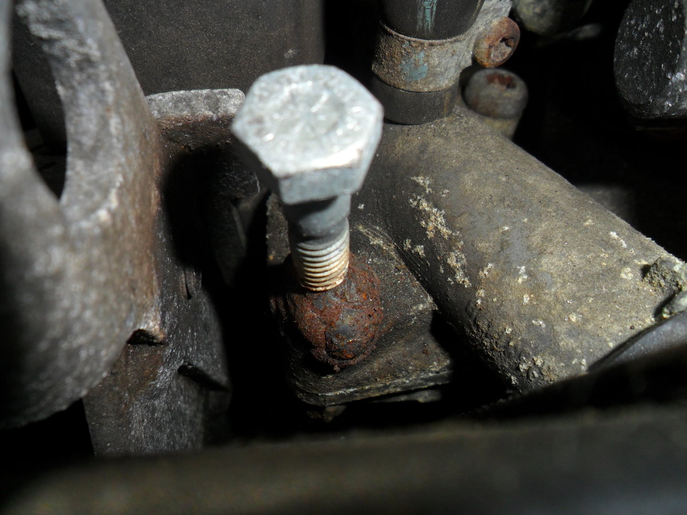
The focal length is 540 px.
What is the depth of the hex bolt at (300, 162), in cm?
6.6
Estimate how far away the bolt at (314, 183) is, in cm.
6.6
